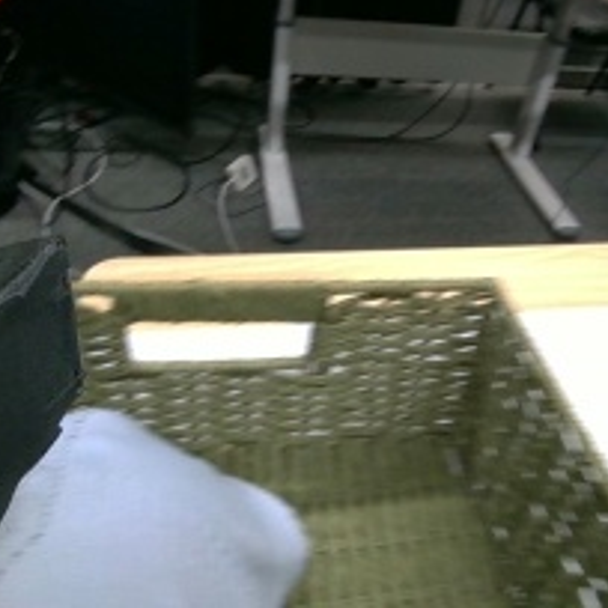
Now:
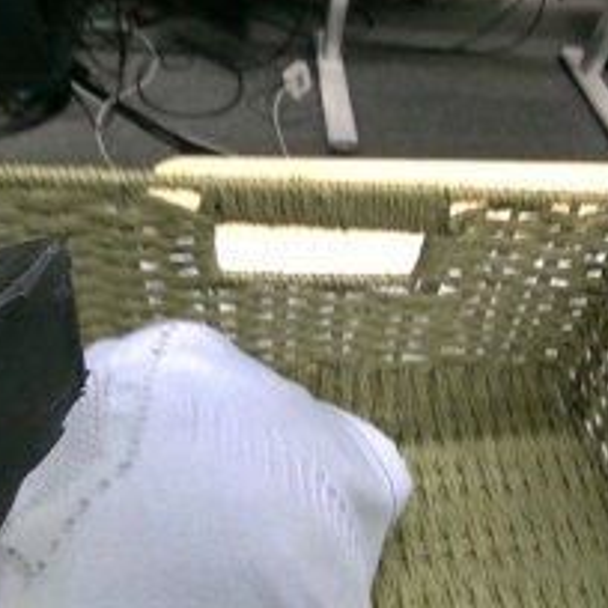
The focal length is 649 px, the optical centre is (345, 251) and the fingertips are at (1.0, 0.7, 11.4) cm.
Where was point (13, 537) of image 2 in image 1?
out of view
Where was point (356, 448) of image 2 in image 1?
[253, 514]
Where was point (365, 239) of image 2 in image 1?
[259, 330]
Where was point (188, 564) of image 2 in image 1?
out of view
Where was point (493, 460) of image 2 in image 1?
[391, 522]
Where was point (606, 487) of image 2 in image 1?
[490, 541]
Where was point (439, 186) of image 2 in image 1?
[316, 281]
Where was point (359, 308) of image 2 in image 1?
[263, 390]
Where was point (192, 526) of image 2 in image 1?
[93, 582]
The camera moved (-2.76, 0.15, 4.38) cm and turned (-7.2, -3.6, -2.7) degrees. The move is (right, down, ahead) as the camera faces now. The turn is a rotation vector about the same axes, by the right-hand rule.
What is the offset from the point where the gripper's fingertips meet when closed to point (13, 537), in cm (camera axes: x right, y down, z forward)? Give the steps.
Same point in image 1: out of view, so can't triangulate
Depth ≈ 16.4 cm
Right of the camera = (x - centre x) · depth / focal length = (13 - 345) · 16.4 / 649 = -8.4 cm
Down from the camera = (y - centre y) · depth / focal length = (537 - 251) · 16.4 / 649 = 7.2 cm
From the fingertips = (right, down, depth) - fingertips = (-8.4, 7.2, 16.4) - (1.0, 0.7, 11.4) = (-9.4, 6.5, 5.0) cm
Is that point where the fingertips would close? no
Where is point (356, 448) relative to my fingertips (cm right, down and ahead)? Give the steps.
Same point in image 1: (253, 514)
Lens distortion: small
Corrected for the turn = (253, 514) rotated by (7.2, 3.6, 2.7) degrees = (287, 418)
Shift in x = 287 - 356 = -69 px
Pixels from centre = 287 - 345 = -58 px
Depth = (focal length · move right - pixels from centre · move ahead) / shift = (649 · (-2.76) - (-58) · 4.38) / (-69) = (-1791.24 - (-254.04)) / (-69) = -1537.2 / (-69) = 22.3 cm
Right of the camera = (x - centre x) · depth / focal length = (356 - 345) · 22.3 / 649 = 0.4 cm
Down from the camera = (y - centre y) · depth / focal length = (448 - 251) · 22.3 / 649 = 6.8 cm
From the fingertips = (right, down, depth) - fingertips = (0.4, 6.8, 22.3) - (1.0, 0.7, 11.4) = (-0.6, 6.1, 10.9) cm
Is that point where the fingertips would close? no
